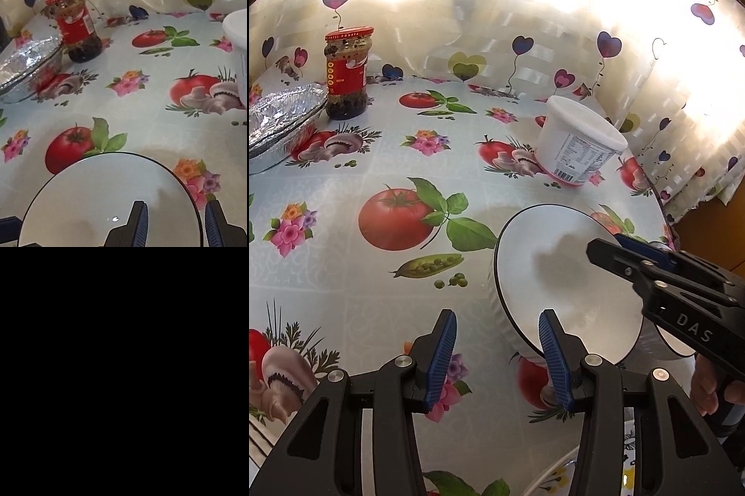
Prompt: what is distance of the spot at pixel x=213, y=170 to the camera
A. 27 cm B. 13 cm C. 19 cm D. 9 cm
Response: C.

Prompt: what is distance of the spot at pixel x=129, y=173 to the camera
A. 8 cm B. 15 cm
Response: B.

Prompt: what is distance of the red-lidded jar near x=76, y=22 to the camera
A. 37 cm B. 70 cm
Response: A.

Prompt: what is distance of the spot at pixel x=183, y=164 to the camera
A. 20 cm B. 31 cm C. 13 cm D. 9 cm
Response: A.

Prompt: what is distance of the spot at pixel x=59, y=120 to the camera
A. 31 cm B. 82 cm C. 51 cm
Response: A.

